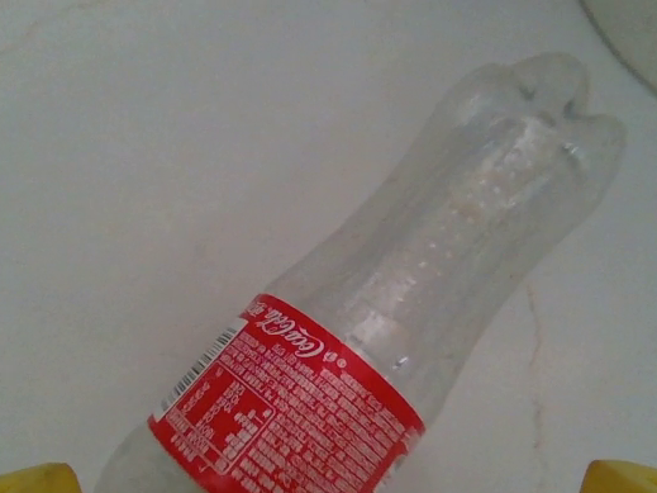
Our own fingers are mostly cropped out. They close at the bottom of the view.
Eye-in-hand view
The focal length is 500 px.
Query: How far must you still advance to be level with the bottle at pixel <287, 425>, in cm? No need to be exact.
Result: 2 cm.
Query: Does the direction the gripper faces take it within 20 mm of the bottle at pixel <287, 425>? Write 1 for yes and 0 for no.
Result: 1
